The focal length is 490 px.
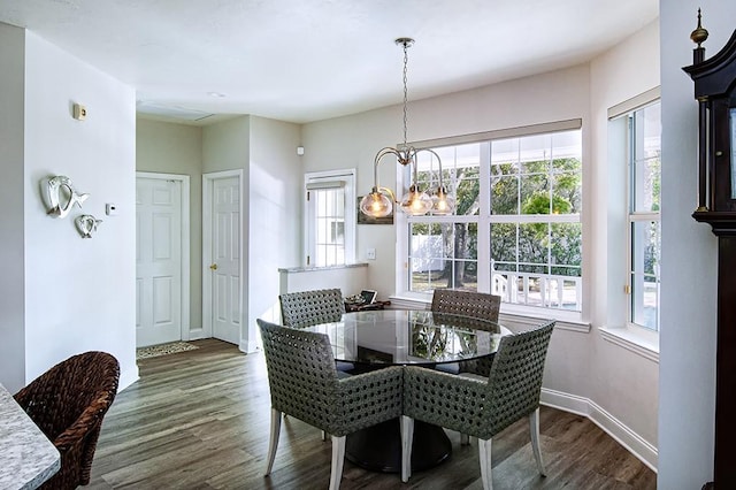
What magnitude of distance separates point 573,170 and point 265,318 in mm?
3558

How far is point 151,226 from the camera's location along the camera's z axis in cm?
577

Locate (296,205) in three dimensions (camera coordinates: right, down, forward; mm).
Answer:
(-872, -482, 5926)

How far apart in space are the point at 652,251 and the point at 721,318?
200cm

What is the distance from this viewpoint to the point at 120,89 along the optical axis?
4.18 metres

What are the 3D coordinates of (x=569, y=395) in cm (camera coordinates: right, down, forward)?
(155, 115, 375)

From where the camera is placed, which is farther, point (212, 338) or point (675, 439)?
point (212, 338)

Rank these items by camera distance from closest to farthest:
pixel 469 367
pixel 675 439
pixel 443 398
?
pixel 675 439, pixel 443 398, pixel 469 367

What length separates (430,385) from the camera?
250cm

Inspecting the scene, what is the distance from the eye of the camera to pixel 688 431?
1533 mm

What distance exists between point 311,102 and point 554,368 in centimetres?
331

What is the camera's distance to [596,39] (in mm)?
3152

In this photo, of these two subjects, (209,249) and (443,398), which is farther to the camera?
(209,249)

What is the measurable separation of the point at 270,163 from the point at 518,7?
355cm

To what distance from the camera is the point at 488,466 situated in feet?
7.75

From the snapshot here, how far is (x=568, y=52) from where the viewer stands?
3387 mm

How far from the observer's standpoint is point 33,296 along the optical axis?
3197 millimetres

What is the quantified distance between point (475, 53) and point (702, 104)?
2256mm

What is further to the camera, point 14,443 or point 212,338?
point 212,338

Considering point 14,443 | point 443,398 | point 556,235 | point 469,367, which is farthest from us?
point 556,235

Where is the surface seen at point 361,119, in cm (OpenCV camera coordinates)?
(-7, -135, 525)

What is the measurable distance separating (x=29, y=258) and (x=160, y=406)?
1451 millimetres

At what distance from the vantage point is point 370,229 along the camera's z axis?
521cm
